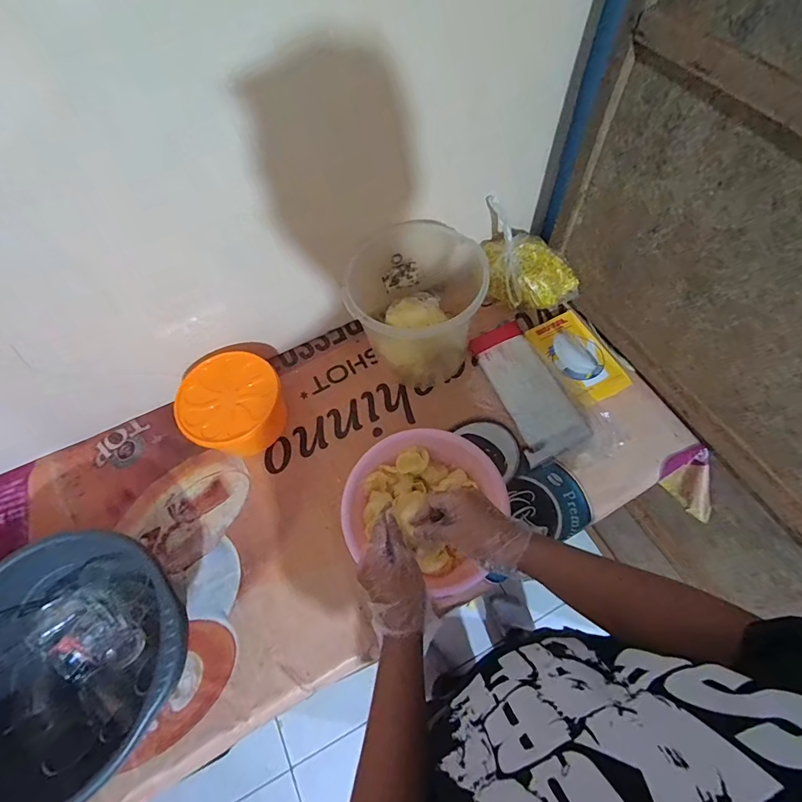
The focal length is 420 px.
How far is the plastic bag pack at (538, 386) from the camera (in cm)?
85.9
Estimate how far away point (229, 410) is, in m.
0.792
